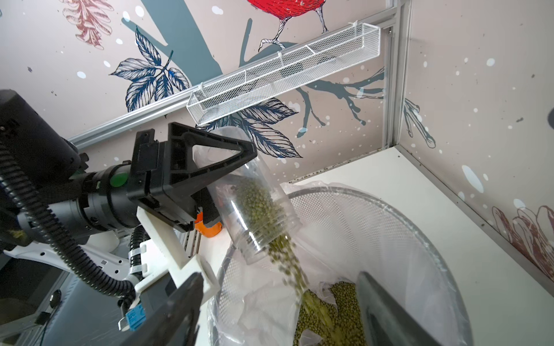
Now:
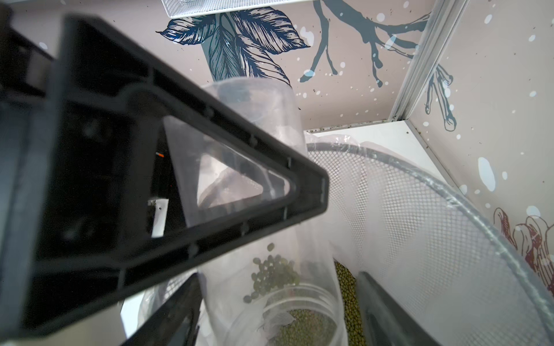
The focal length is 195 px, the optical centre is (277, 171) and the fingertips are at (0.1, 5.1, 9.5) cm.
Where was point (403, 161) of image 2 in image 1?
[354, 190]
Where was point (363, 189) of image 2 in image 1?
[341, 215]
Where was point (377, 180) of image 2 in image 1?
[346, 207]
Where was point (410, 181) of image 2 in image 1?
[363, 203]
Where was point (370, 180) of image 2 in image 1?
[342, 208]
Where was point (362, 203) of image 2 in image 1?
[345, 225]
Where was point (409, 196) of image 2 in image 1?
[367, 213]
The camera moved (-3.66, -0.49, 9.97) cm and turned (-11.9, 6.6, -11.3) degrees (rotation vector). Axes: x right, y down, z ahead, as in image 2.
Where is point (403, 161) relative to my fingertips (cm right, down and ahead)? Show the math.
In image 1: (354, 190)
Lens distortion: small
Without the rotation = (354, 190) rotated by (11.9, -6.6, 11.3) degrees = (328, 162)
Shift in x = 328 - 403 = -75 px
Pixels from centre = 328 - 277 = 51 px
Depth = (focal length * move right - pixels from centre * move ahead) / shift = (195 * (-3.66) - 51 * 9.97) / (-75) = (-713.7 - 508.47) / (-75) = -1222.17 / (-75) = 16.3 cm
Right of the camera = (x - centre x) * depth / focal length = (403 - 277) * 16.3 / 195 = 10.5 cm
Down from the camera = (y - centre y) * depth / focal length = (161 - 171) * 16.3 / 195 = -0.8 cm
From the fingertips = (right, down, depth) - fingertips = (10.5, -0.8, 16.3) - (0.1, 5.1, 9.5) = (10.4, -5.9, 6.8) cm
Would closing now pinch that exact spot? no
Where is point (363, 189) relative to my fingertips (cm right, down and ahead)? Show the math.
In image 1: (341, 215)
Lens distortion: small
Without the rotation = (341, 215) rotated by (11.9, -6.6, 11.3) degrees = (310, 182)
Shift in x = 310 - 363 = -53 px
Pixels from centre = 310 - 277 = 33 px
Depth = (focal length * move right - pixels from centre * move ahead) / shift = (195 * (-3.66) - 33 * 9.97) / (-53) = (-713.7 - 329.01) / (-53) = -1042.71 / (-53) = 19.7 cm
Right of the camera = (x - centre x) * depth / focal length = (363 - 277) * 19.7 / 195 = 8.7 cm
Down from the camera = (y - centre y) * depth / focal length = (189 - 171) * 19.7 / 195 = 1.8 cm
From the fingertips = (right, down, depth) - fingertips = (8.7, 1.8, 19.7) - (0.1, 5.1, 9.5) = (8.6, -3.3, 10.2) cm
Would closing now pinch that exact spot? no
